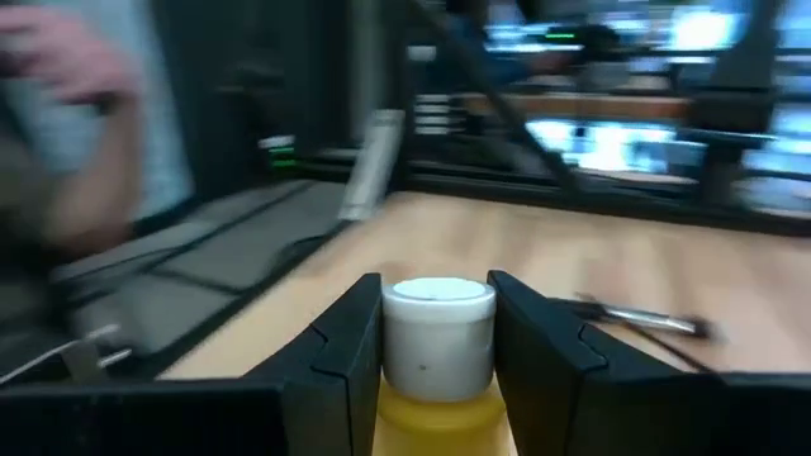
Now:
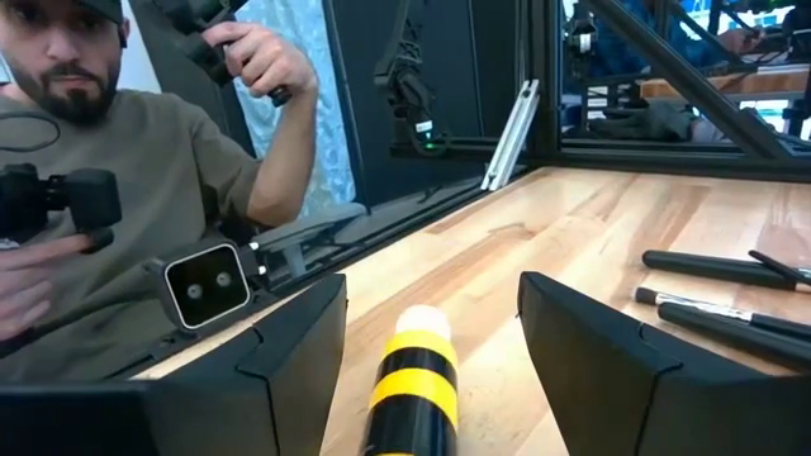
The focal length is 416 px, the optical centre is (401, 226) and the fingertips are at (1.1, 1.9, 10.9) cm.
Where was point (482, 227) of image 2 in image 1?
[357, 268]
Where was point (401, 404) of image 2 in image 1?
out of view
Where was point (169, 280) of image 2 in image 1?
out of view
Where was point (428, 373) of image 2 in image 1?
out of view
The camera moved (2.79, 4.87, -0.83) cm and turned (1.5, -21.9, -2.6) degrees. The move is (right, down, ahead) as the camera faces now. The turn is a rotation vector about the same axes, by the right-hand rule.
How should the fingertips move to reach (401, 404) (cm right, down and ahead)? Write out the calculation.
Match in image 1: out of view, so can't triangulate
Estimated depth ~ 13.9 cm
Right of the camera = (x - centre x) * depth / focal length = (401 - 401) * 13.9 / 416 = 0.0 cm
Down from the camera = (y - centre y) * depth / focal length = (404 - 226) * 13.9 / 416 = 5.9 cm
From the fingertips = (right, down, depth) - fingertips = (0.0, 5.9, 13.9) - (1.1, 1.9, 10.9) = (-1.1, 4.0, 3.0) cm
Is that point where the fingertips would close? no
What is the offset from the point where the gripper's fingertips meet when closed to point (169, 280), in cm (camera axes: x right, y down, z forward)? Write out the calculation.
Match in image 1: out of view, so can't triangulate
Estimated depth ~ 23.3 cm
Right of the camera ~ -13.2 cm
Down from the camera ~ 3.0 cm
From the fingertips = (right, down, depth) - fingertips = (-13.2, 3.0, 23.3) - (1.1, 1.9, 10.9) = (-14.3, 1.1, 12.4) cm
Is that point where the fingertips would close? no
